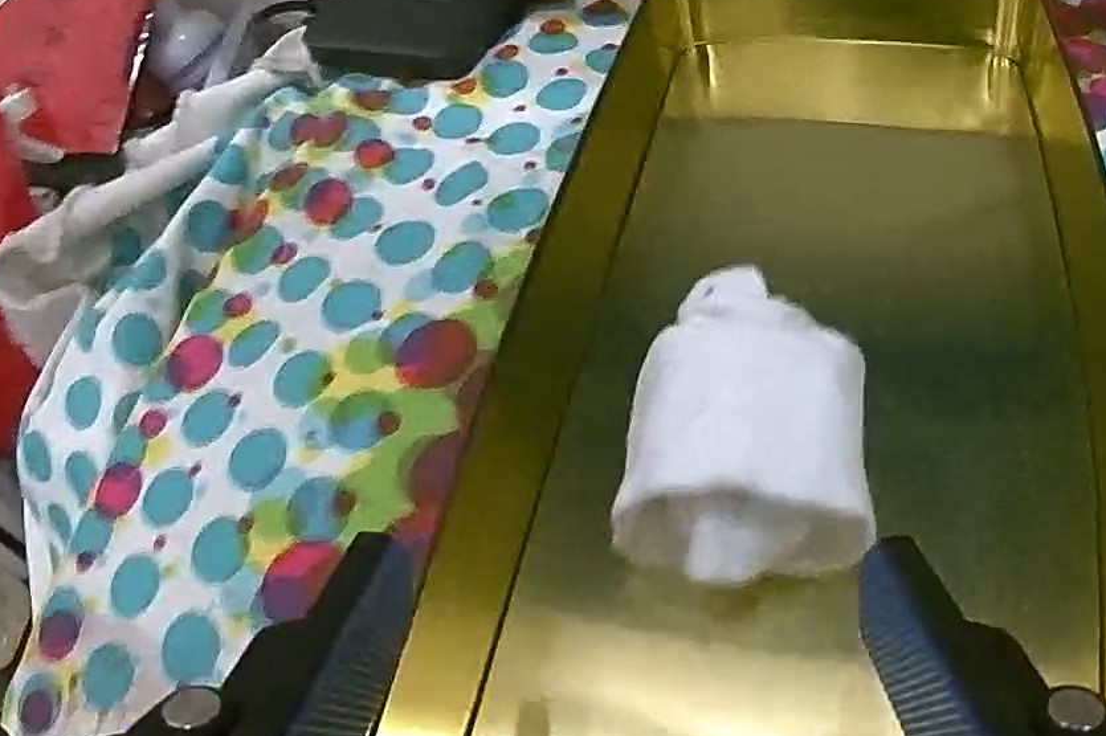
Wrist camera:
Prompt: A hand reaching in from which edge of the photo is more likely to knock the white rolled cloth at [747, 430], left or right?
Response: right

Prompt: Which way should a virtual pan shift the view, left or right, so that the white rolled cloth at [747, 430] drifts toward the centre?
Response: right

